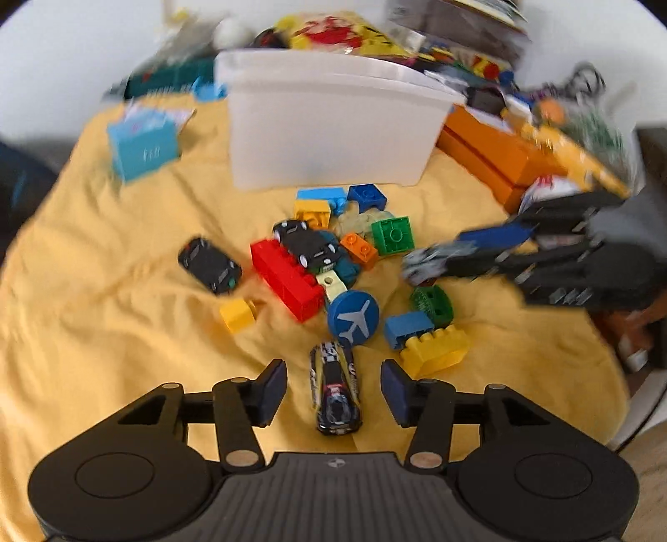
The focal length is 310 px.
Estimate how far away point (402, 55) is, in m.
0.465
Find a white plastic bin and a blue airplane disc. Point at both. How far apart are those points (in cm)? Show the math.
White plastic bin: pixel (329, 134), depth ≈ 28.1 cm
Blue airplane disc: pixel (353, 319), depth ≈ 21.1 cm
Offset in the image plane ≈ 17.9 cm
Depth offset = 28.1 − 21.1 = 7.0 cm
Total distance = √(offset in the image plane² + depth offset²) = √(17.9² + 7.0²) = 19.2 cm
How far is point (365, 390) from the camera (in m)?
0.192
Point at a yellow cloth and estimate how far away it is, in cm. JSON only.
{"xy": [104, 317], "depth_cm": 18.3}
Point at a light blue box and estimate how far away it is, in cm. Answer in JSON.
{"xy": [144, 146], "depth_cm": 28.6}
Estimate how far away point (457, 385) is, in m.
0.203
